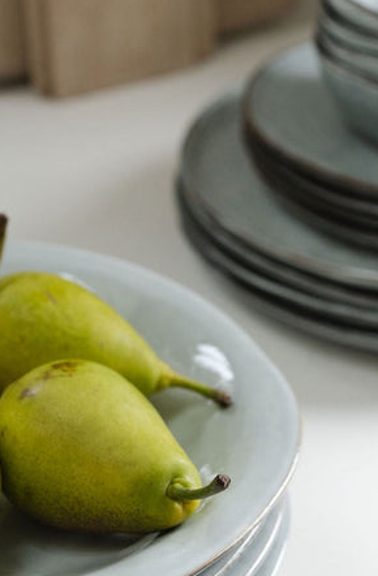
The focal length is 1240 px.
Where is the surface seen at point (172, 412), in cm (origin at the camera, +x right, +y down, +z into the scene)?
(-1, 5, 52)

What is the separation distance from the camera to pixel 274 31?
1045 mm

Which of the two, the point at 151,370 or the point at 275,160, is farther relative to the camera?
the point at 275,160

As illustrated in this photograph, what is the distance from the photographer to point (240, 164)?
0.78 meters

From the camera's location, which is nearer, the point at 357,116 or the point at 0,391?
the point at 0,391

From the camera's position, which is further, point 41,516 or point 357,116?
point 357,116

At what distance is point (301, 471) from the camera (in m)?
0.59

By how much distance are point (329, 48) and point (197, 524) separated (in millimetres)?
349

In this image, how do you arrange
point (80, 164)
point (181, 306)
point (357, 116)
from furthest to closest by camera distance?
point (80, 164) > point (357, 116) > point (181, 306)

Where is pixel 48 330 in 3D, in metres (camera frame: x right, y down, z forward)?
(-0.06, 0.02, 0.50)

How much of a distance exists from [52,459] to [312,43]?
1.69ft

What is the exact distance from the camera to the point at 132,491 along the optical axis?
0.44 meters

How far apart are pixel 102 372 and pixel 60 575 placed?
75 millimetres

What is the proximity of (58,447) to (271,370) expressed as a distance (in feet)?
0.36

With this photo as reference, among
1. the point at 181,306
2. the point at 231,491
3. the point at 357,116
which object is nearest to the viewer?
the point at 231,491

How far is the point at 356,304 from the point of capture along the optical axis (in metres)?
0.65

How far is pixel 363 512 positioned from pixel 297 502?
0.10 ft

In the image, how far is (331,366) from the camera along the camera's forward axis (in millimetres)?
657

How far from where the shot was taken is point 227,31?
1.02 metres

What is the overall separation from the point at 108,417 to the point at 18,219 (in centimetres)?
36

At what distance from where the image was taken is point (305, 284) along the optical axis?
2.16 ft

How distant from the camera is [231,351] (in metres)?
0.53

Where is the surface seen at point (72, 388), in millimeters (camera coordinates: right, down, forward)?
(-42, 36, 451)
